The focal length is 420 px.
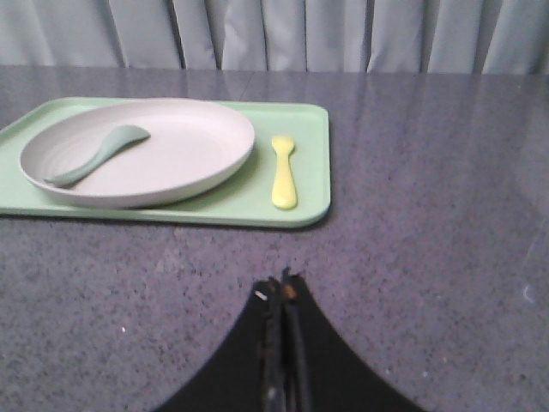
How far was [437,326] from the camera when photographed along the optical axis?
0.264 m

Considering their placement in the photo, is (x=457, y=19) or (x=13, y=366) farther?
(x=457, y=19)

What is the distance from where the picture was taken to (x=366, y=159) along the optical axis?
45.1 centimetres

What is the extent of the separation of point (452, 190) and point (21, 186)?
40.9 centimetres

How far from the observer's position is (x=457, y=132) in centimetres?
50.4

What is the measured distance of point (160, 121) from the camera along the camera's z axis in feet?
1.696

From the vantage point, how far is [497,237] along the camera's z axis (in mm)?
336

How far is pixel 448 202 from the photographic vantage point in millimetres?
378

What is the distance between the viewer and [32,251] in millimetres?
331

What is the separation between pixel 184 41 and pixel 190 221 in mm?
493

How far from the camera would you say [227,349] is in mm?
79

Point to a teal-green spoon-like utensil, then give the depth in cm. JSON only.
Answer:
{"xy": [120, 137], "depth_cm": 46.2}

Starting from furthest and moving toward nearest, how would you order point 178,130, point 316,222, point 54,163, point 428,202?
point 178,130 > point 54,163 > point 428,202 > point 316,222

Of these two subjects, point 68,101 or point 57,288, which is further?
point 68,101

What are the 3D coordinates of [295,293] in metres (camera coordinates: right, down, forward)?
(0.006, 0.024, 0.102)

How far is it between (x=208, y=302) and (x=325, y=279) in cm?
8.3

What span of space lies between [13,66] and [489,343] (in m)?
0.863

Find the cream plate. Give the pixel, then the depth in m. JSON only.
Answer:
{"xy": [138, 150], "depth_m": 0.464}

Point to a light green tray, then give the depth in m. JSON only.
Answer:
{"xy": [313, 154], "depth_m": 0.458}

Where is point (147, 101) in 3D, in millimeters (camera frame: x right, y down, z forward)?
(-154, -116, 523)

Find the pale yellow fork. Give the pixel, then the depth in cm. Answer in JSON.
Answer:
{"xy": [283, 170], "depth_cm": 42.0}
